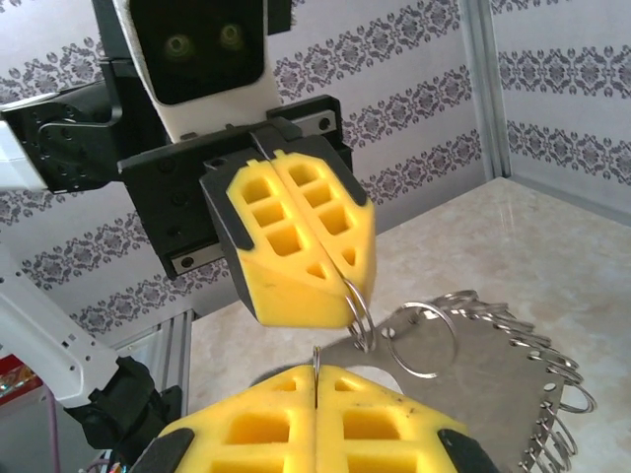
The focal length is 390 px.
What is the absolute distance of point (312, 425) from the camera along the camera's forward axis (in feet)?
0.21

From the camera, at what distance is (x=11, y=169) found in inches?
9.99

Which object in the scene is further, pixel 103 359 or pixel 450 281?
pixel 450 281

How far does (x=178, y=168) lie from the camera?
0.15 m

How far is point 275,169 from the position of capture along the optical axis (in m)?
0.14

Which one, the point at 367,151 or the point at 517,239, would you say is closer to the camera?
the point at 517,239

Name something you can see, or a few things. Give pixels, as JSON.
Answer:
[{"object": "keyring", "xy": [455, 341]}]

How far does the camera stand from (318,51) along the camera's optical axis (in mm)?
676

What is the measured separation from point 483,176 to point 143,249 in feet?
2.41

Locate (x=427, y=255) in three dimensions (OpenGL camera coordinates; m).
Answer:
(0.195, -0.026, -0.678)

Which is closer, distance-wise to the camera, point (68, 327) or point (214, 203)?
point (214, 203)

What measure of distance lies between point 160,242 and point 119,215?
611 millimetres

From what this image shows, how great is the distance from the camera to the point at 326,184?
13.8 centimetres

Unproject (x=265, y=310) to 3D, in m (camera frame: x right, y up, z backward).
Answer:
(-0.017, -0.024, -0.131)

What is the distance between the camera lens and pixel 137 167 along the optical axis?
0.14 meters

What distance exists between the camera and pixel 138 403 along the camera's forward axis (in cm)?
47.1

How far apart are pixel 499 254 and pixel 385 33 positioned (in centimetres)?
43.6

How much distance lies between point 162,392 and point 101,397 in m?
0.19
